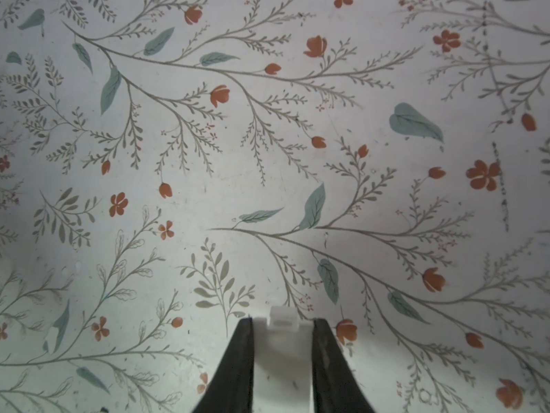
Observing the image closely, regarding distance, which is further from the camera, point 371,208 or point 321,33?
point 321,33

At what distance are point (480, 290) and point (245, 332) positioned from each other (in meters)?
0.12

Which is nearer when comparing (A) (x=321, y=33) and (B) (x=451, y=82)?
(B) (x=451, y=82)

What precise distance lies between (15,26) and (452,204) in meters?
0.40

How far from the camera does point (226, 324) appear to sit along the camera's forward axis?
14.4cm

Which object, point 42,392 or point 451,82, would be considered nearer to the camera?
point 451,82

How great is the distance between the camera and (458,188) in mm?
124

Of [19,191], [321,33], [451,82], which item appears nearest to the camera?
[451,82]

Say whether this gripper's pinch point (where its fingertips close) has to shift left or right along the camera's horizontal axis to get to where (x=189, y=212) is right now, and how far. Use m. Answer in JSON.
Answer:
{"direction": "left", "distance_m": 0.061}

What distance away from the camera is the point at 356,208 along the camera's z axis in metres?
0.14

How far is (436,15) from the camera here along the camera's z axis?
0.459 feet

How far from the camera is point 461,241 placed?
0.12 metres

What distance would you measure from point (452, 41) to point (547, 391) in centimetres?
17.9

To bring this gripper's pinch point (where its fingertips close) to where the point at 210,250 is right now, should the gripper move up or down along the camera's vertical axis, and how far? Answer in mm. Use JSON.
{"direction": "up", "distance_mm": 22}

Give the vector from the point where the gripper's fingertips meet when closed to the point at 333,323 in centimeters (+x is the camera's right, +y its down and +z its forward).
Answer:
(3.1, 1.3, 3.4)

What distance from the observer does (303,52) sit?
157mm

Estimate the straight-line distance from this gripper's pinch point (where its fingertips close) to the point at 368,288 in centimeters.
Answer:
6.0

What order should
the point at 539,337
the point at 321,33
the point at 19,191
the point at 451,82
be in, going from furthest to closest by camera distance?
the point at 19,191 → the point at 321,33 → the point at 451,82 → the point at 539,337

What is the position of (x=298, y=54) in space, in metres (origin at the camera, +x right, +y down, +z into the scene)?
(0.017, -0.099, 0.158)

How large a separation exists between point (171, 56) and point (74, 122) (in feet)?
0.32

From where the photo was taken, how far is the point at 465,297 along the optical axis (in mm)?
117

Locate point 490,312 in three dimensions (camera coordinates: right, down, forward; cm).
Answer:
(10.9, 5.0, 11.4)

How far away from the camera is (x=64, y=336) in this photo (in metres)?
0.17

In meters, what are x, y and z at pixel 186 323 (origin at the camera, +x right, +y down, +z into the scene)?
(-0.055, 0.069, 0.149)

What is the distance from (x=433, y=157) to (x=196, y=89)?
0.544 feet

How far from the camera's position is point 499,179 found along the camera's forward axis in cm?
12.0

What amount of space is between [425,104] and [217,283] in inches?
6.46
